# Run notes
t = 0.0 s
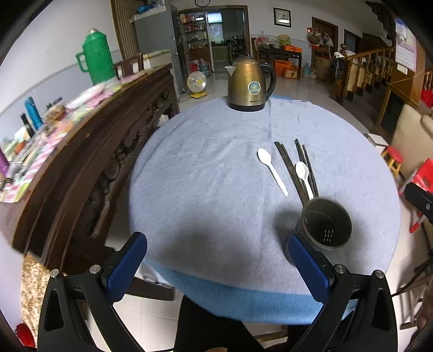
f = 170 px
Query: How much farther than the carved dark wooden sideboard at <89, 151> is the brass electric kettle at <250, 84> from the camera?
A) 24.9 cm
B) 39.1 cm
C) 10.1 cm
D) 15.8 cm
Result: A
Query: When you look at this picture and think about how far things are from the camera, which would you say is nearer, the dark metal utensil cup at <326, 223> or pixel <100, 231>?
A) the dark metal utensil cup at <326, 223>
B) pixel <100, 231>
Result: A
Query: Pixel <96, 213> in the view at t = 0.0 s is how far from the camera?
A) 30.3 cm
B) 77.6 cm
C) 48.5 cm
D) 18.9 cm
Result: A
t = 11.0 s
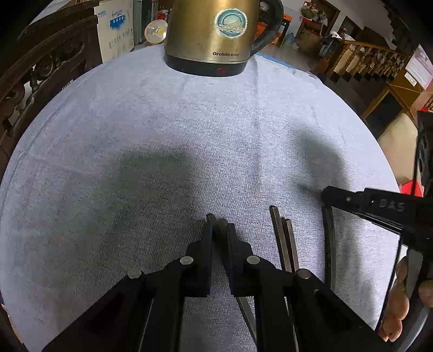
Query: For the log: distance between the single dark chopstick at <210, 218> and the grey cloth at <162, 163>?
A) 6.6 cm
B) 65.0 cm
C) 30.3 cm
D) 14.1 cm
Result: A
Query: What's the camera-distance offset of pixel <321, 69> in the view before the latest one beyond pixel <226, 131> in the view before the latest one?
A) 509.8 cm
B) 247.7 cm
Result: B
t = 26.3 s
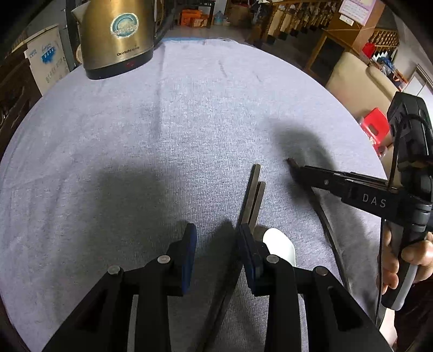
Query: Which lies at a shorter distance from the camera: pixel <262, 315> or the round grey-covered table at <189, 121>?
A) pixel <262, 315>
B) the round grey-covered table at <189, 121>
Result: A
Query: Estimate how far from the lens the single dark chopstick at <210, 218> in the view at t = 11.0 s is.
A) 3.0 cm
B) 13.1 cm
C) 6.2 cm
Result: B
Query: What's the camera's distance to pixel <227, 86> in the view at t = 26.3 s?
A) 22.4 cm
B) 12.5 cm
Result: A
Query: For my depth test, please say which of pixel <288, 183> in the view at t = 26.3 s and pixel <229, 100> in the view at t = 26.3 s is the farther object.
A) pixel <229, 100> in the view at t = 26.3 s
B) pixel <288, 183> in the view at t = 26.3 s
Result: A
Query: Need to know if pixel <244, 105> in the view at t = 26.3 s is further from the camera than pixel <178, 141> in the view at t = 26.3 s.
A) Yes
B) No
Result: A
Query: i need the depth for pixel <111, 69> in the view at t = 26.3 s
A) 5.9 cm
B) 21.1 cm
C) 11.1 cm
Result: B
